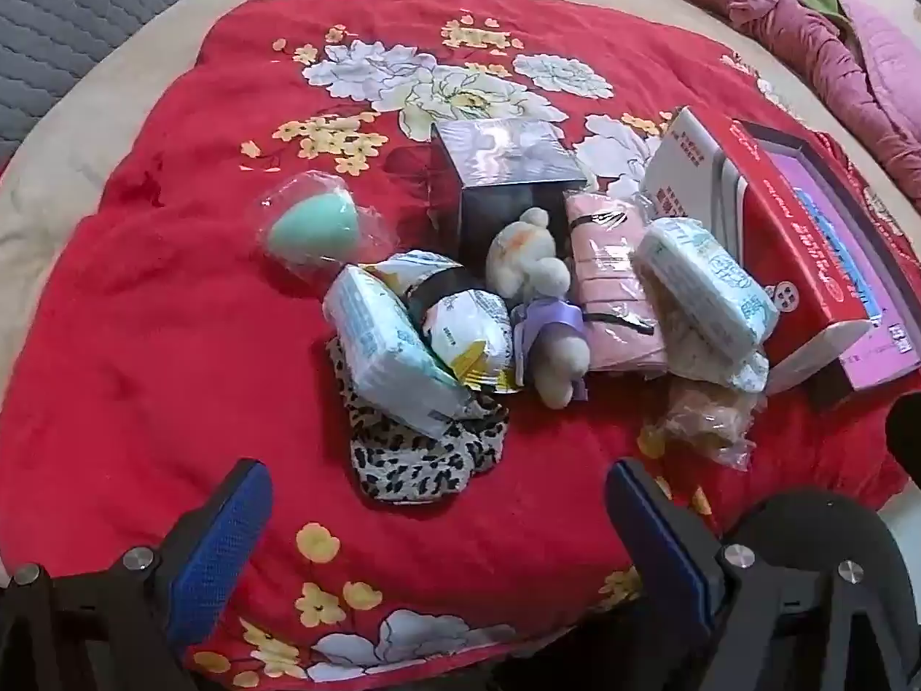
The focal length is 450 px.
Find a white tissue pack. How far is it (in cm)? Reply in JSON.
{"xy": [396, 374], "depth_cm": 16.5}
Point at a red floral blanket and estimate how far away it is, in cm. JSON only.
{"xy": [169, 360], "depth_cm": 21.5}
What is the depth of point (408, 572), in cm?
17.8
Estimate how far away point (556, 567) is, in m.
0.188
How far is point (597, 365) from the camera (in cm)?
19.4
